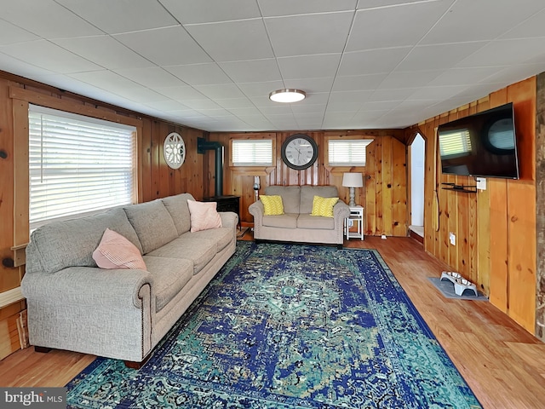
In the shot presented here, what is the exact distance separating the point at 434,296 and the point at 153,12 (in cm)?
340

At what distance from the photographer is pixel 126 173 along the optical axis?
369cm

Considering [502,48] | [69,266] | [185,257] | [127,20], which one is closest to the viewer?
[127,20]

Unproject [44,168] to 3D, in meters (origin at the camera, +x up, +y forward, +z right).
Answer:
(0.33, 2.54, -2.08)

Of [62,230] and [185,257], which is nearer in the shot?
[62,230]

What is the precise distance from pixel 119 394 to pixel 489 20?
293 cm

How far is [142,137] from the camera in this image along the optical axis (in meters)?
3.89

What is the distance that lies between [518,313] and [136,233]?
144 inches

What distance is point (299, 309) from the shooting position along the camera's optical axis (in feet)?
8.79

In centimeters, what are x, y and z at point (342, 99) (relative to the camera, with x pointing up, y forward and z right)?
(117, 309, 78)

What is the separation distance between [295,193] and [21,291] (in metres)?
4.27

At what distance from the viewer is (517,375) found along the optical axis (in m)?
1.83

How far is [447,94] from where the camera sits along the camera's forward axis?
113 inches

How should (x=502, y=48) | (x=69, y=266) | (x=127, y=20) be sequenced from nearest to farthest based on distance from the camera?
(x=127, y=20) < (x=502, y=48) < (x=69, y=266)

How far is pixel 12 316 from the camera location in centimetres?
218

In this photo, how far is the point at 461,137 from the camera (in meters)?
3.04

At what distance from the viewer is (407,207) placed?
5484 millimetres

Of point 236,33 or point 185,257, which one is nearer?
point 236,33

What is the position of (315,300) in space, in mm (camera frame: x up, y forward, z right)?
(-989, 2867, 444)

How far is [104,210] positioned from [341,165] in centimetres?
424

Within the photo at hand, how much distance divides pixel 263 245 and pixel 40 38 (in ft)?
12.7

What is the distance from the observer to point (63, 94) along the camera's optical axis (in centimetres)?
267
